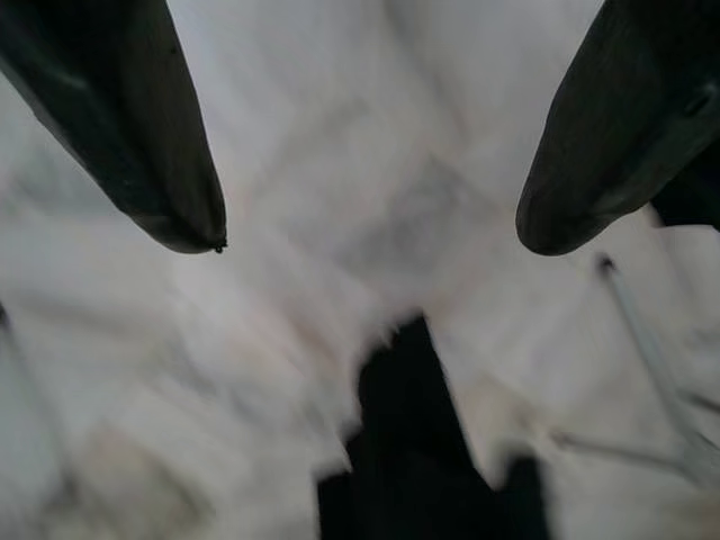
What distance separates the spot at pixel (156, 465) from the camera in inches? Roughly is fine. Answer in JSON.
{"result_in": 32}

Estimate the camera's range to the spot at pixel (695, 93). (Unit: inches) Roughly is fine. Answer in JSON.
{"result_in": 3}

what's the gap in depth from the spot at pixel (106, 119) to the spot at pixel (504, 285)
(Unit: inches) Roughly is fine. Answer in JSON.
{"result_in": 29}

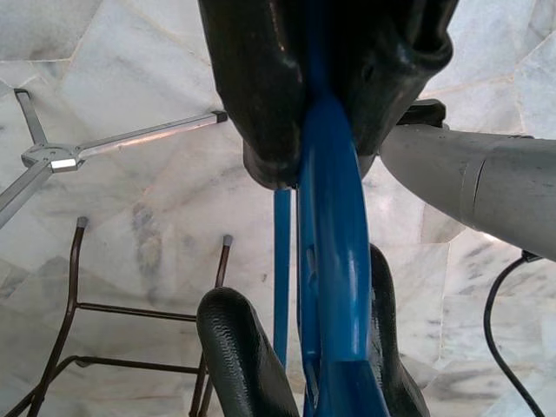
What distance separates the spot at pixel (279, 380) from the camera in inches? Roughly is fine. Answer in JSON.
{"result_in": 4}

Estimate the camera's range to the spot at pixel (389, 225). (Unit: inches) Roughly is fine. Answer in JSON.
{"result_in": 37}

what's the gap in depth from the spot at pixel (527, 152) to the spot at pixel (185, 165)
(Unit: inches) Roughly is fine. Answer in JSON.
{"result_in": 24}

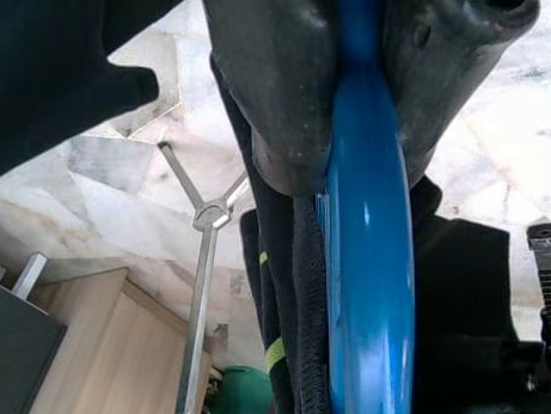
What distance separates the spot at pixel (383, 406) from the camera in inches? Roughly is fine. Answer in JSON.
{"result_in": 2}

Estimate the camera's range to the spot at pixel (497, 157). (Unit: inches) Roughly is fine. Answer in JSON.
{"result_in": 41}

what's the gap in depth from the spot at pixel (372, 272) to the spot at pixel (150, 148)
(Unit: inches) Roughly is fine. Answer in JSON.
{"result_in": 45}

